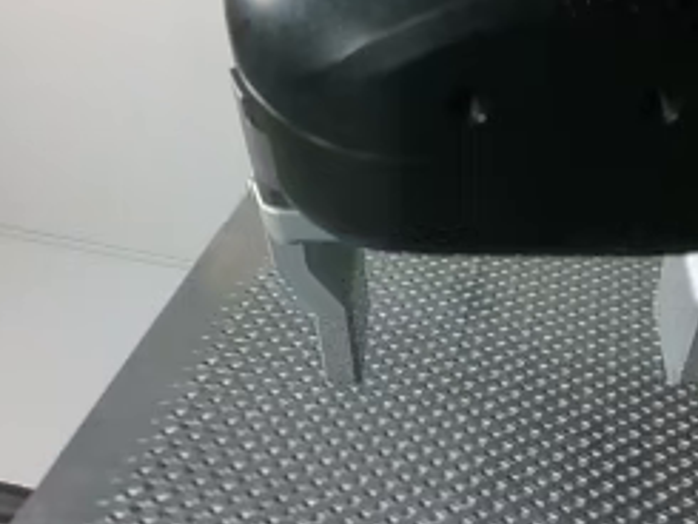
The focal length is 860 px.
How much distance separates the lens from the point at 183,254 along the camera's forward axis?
190.5 centimetres

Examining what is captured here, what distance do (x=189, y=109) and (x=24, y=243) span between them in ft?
1.956

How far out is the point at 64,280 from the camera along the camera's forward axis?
192.0 cm

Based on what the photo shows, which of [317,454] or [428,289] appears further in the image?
[428,289]

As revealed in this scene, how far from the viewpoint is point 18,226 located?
1.994 meters

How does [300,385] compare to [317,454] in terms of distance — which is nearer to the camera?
[317,454]

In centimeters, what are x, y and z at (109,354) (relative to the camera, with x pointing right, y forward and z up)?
(-45.9, 174.0, -18.1)

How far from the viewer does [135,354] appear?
2.395 ft

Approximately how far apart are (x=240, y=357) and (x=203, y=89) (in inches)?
39.40

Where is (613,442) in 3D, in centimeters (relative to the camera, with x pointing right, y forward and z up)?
(20.9, 66.0, -14.3)

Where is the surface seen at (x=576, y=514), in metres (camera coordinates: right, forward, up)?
(0.164, 0.603, -0.182)

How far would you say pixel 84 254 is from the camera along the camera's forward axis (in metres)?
1.998

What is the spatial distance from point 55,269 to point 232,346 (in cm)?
132.5

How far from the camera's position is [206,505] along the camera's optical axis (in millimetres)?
607

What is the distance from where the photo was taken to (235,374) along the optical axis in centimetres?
71.3

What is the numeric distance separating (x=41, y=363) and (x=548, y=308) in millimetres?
1209

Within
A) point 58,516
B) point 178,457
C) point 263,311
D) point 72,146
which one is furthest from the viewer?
point 72,146

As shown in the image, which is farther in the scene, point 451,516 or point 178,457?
point 178,457

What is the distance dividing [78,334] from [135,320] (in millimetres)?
109

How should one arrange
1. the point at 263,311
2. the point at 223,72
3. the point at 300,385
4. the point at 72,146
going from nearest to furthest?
the point at 300,385
the point at 263,311
the point at 223,72
the point at 72,146

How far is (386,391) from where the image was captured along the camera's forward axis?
2.299 feet

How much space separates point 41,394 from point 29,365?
0.276 feet

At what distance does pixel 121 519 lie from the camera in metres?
0.597
